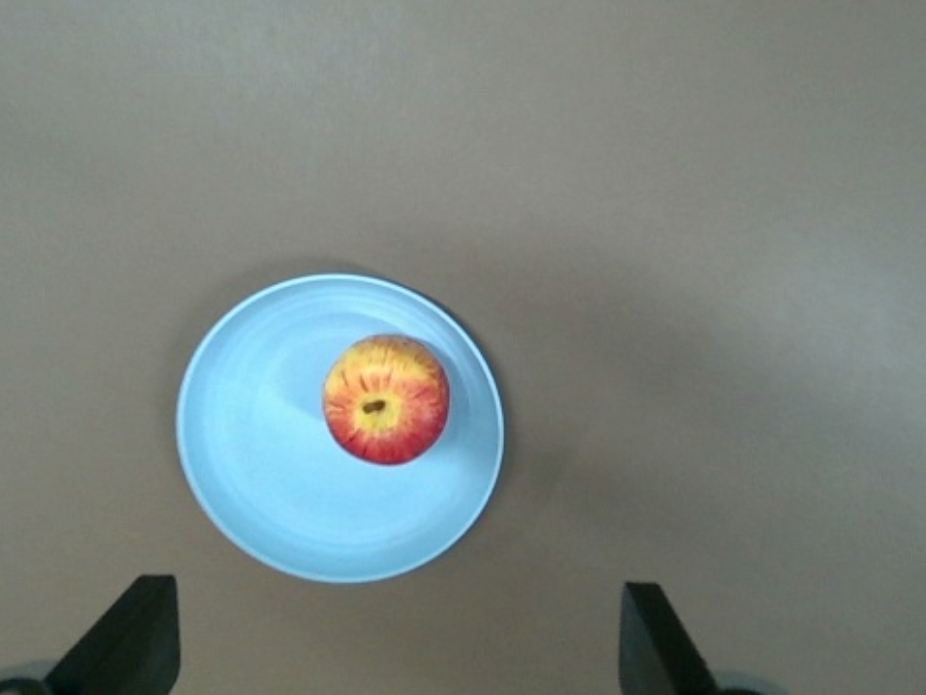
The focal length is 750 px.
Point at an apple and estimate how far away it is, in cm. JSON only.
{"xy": [388, 390], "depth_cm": 41.3}
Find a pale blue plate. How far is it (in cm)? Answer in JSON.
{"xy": [322, 515], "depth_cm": 48.9}
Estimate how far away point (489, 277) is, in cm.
46.1
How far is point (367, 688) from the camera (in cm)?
52.5
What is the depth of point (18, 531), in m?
0.50
